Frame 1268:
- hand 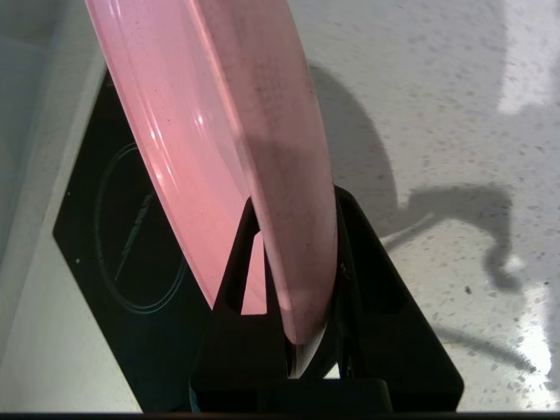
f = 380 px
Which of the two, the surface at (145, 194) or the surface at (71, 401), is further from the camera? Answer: surface at (71, 401)
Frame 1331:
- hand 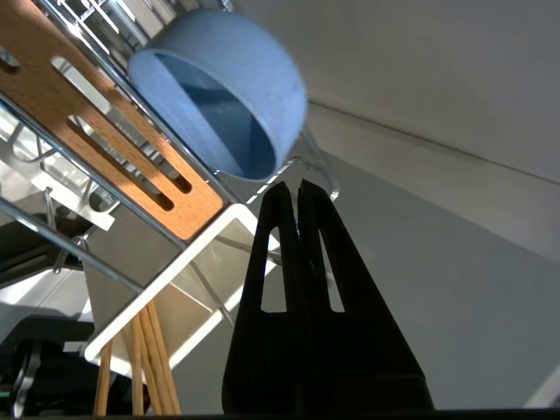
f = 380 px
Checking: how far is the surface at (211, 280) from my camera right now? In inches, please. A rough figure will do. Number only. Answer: 13
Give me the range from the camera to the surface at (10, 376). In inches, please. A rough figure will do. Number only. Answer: 24
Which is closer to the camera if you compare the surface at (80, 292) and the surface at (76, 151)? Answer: surface at (76, 151)
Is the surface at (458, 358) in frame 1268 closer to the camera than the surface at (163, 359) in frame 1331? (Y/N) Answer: Y
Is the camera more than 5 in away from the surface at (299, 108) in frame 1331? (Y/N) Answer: Y
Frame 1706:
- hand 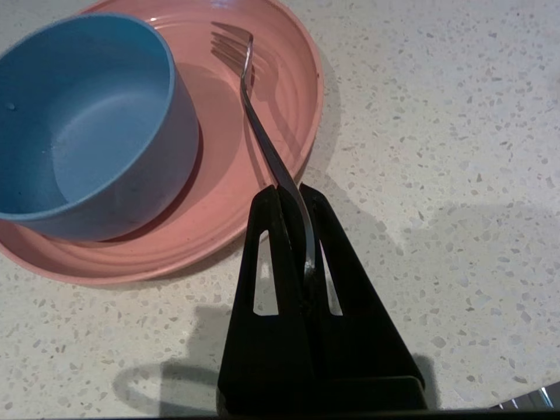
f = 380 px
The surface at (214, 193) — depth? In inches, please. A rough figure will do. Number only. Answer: 8
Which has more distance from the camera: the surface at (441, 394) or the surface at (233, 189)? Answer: surface at (233, 189)
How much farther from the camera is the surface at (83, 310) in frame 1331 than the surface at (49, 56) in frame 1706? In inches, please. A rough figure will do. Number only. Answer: 17
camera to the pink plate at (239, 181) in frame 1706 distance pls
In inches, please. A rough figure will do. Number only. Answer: 8
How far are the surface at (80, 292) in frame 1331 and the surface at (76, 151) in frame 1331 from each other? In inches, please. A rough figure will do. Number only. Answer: 19
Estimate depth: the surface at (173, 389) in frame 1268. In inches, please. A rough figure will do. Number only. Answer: 15
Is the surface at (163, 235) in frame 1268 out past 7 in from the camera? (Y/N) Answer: Y
